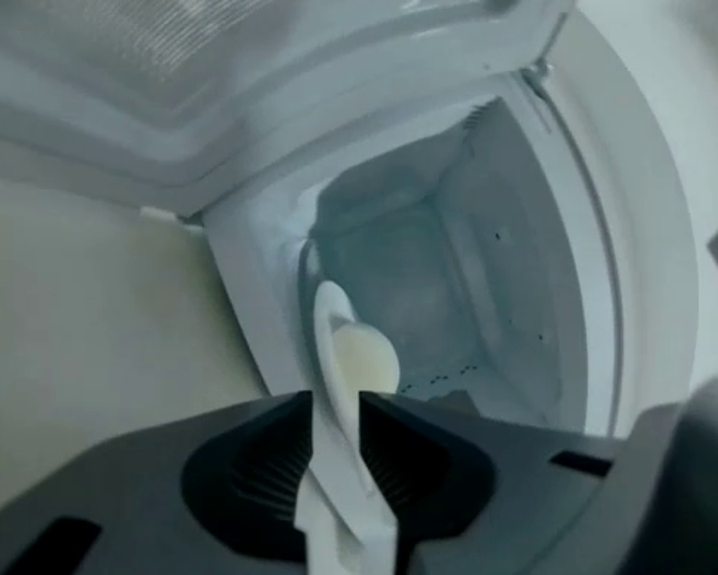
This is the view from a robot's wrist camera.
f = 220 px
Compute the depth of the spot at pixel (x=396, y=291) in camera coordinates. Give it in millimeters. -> 351 millimeters
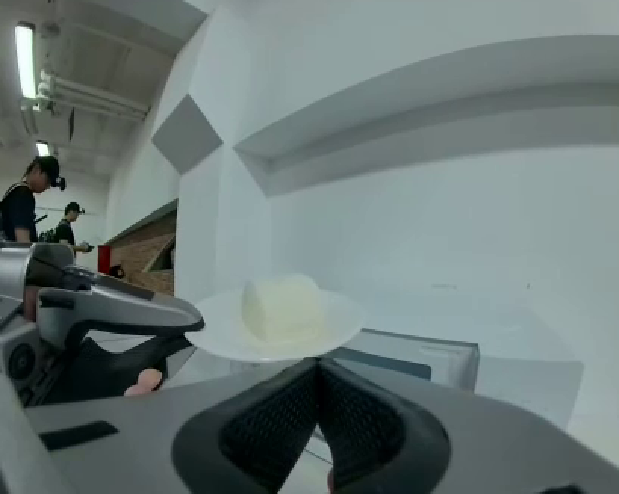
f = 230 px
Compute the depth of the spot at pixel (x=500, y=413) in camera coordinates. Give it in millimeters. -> 48 millimeters
